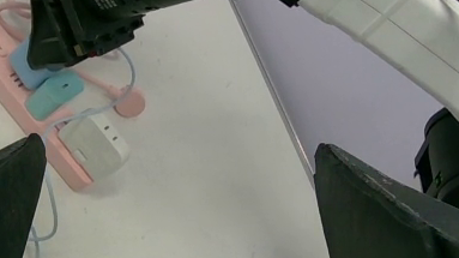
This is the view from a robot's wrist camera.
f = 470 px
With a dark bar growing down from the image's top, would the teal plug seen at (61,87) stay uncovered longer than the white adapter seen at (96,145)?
no

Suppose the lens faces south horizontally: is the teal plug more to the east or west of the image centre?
east

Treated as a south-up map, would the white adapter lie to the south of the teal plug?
no

